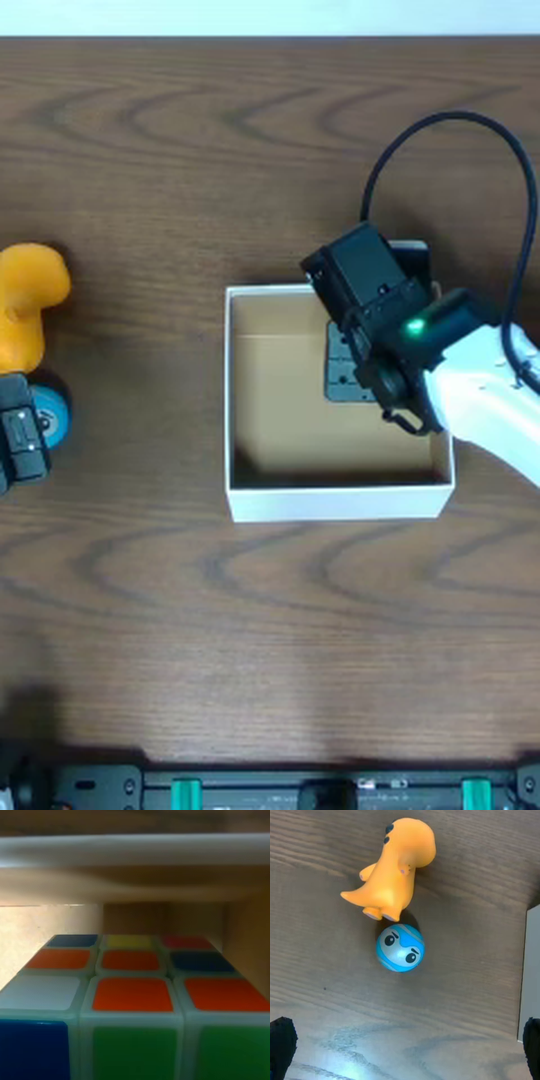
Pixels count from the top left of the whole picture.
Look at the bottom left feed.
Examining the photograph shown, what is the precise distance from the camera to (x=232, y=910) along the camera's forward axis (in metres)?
0.141

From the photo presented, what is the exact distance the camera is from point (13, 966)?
0.484 feet

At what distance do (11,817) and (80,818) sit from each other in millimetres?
39

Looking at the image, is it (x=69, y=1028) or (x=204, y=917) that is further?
(x=204, y=917)

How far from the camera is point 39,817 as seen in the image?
14.4 cm

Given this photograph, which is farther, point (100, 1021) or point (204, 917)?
point (204, 917)

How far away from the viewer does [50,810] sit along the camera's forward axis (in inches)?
5.67

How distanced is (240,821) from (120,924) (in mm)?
85

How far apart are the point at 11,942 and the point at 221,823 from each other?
0.131m

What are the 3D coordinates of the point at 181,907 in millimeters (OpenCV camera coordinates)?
(25, -20, 145)

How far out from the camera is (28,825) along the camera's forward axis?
0.144 metres

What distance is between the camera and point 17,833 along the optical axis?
0.145 m

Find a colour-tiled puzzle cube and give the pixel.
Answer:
(129, 1019)

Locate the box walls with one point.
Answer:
(113, 852)

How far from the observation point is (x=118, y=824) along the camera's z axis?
0.144 m

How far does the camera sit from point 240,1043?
0.174ft

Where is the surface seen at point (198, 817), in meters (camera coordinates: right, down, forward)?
(0.034, -0.069, 0.144)

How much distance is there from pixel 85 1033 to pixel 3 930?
11.6 centimetres
